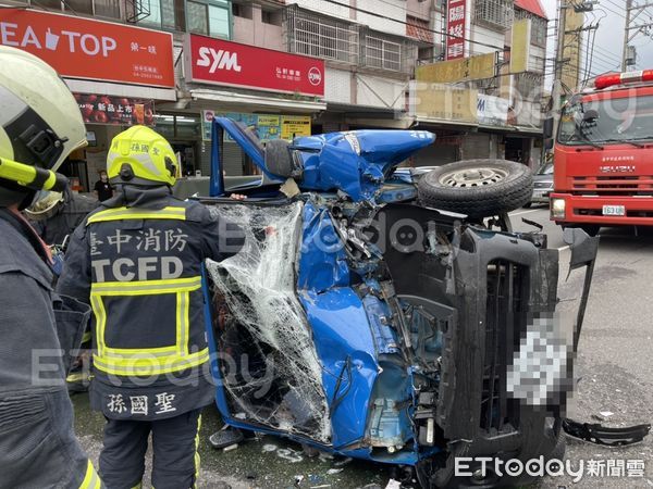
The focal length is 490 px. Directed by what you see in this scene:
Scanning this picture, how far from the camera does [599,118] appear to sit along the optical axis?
7.32 m

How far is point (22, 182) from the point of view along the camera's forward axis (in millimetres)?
997

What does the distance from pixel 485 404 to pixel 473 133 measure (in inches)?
841

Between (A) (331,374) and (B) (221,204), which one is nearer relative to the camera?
(A) (331,374)

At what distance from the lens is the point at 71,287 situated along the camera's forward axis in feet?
6.15

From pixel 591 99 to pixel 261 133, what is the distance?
7.26 meters

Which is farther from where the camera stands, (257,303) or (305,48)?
(305,48)

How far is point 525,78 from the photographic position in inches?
1008

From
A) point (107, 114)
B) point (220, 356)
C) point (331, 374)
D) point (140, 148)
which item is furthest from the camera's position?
point (107, 114)

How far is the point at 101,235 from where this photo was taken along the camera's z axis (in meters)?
1.85

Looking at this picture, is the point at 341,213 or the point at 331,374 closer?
the point at 331,374

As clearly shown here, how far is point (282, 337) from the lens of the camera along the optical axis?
2.40 meters

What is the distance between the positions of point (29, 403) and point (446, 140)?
2062 centimetres

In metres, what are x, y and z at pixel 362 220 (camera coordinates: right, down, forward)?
(0.21, -0.14, 2.76)

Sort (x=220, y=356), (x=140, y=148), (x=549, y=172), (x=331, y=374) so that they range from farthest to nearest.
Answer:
(x=549, y=172), (x=220, y=356), (x=331, y=374), (x=140, y=148)

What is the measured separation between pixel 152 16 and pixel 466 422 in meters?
11.2

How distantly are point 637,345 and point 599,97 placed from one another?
483 cm

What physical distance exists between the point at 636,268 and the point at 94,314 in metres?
6.94

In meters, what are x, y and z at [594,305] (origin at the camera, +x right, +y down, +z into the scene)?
(2.81, 0.64, 5.07)

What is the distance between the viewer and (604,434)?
2590 millimetres

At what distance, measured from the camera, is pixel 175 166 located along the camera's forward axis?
6.42 ft

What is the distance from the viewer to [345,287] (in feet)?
8.39

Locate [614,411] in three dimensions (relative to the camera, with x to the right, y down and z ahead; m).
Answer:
(1.77, 1.03, 2.99)
